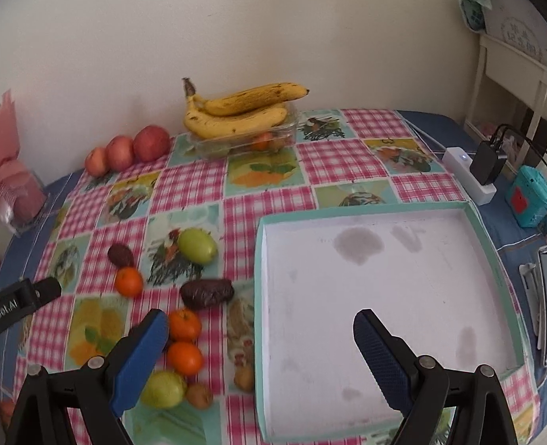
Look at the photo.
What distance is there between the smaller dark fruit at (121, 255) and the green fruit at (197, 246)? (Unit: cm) 11.6
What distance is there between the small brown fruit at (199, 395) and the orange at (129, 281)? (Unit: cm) 15.2
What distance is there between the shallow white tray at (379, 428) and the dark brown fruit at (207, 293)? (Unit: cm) 20.6
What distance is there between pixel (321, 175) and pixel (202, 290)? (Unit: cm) 22.1
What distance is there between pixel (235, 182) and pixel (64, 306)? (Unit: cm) 32.9
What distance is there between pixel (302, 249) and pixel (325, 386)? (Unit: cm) 14.6
